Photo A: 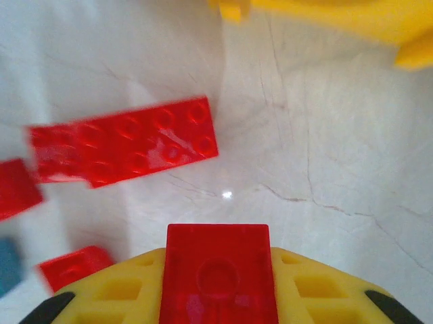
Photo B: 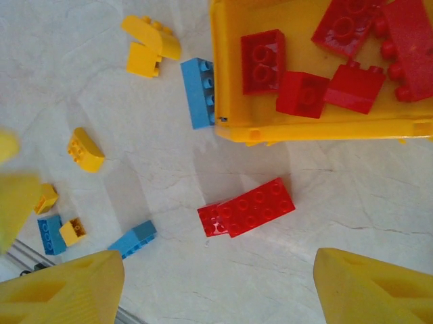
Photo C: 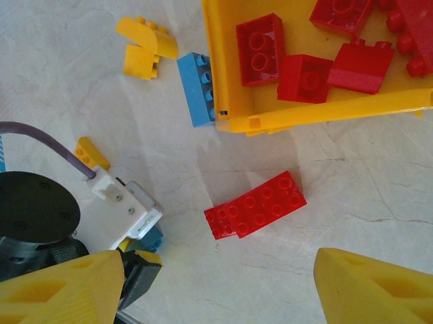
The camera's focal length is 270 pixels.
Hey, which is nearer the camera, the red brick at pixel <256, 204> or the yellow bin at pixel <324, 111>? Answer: yellow bin
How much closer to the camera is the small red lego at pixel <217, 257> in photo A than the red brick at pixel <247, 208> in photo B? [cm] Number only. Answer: 16.1
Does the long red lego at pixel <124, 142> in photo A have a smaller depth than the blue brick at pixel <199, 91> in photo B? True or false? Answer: True
